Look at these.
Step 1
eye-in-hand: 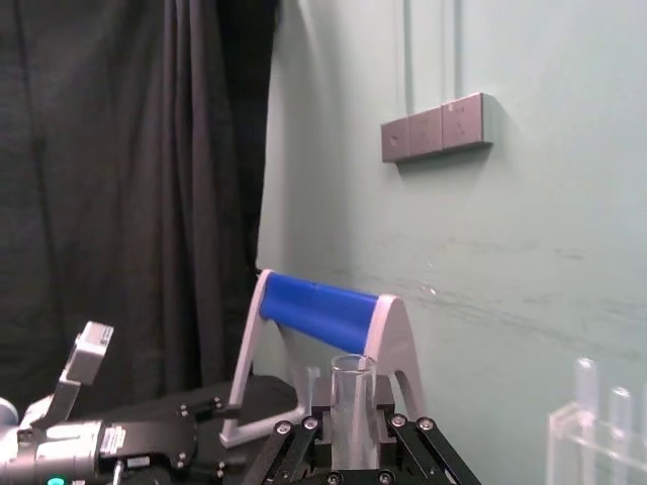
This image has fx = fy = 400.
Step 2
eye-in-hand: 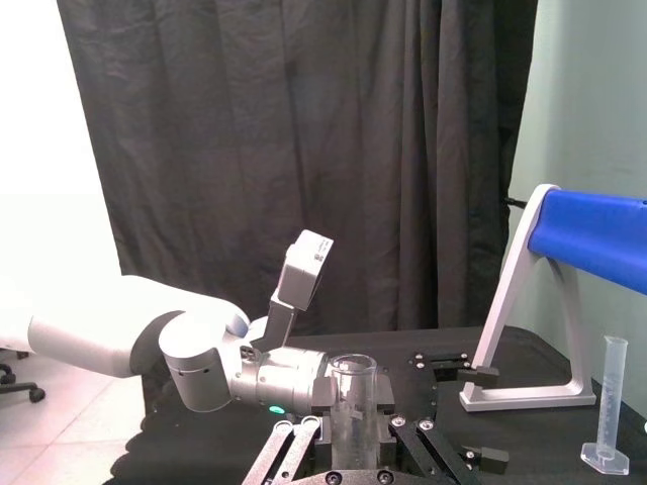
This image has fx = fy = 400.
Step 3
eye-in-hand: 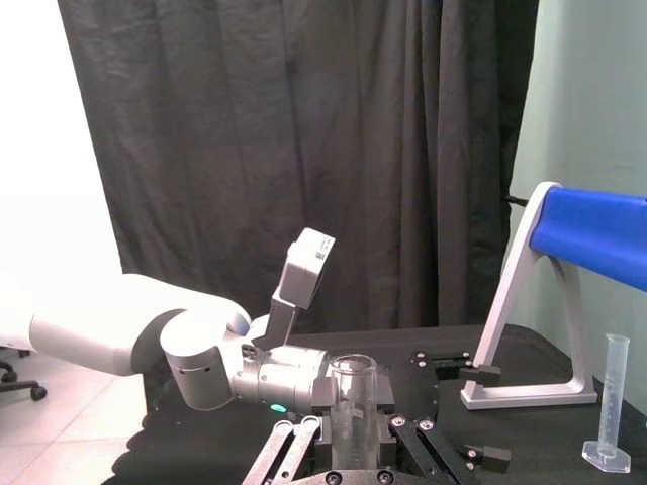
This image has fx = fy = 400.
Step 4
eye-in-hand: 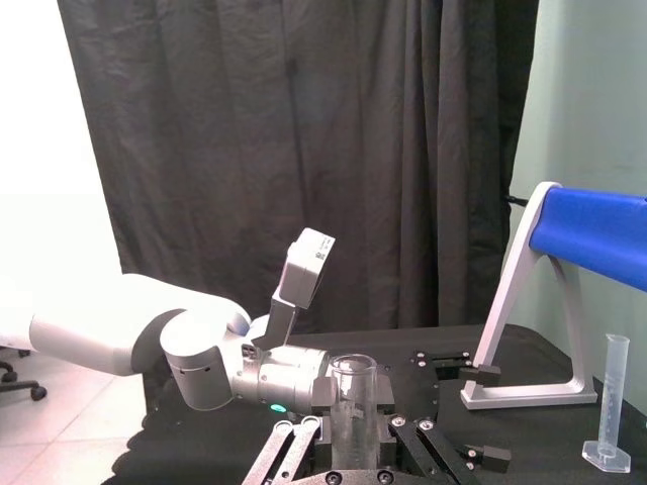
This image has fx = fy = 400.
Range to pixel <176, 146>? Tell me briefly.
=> Estimated at 1.186 m.
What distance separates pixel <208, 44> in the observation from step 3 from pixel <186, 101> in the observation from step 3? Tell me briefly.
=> 0.169 m
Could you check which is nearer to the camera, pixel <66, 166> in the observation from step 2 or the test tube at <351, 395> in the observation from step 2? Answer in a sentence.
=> The test tube at <351, 395> in the observation from step 2 is the nearer one.
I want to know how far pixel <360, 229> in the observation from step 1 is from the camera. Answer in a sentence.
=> Its depth is about 1.061 m.
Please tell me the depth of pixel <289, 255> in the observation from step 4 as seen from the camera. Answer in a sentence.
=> I'd say 0.263 m.
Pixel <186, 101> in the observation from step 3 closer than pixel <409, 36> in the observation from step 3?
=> No
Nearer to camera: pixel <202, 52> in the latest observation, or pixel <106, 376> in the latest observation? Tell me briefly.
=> pixel <202, 52> in the latest observation
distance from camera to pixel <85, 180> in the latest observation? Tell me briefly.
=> Looks like 1.648 m.
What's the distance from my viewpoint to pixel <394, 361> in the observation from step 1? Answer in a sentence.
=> It's 0.426 m away.
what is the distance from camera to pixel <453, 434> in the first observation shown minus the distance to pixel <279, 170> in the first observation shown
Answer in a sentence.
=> I'd say -0.577 m.
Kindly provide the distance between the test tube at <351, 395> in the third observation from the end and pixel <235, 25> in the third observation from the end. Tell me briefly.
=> ~1.188 m
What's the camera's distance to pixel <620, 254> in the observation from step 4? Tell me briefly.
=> Somewhere near 0.325 m.
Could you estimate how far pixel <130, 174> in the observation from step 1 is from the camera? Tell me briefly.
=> About 1.165 m from the camera.
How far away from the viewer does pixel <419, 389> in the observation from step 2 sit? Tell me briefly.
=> 0.332 m or so.
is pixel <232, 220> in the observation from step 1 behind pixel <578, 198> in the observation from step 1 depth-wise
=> Yes
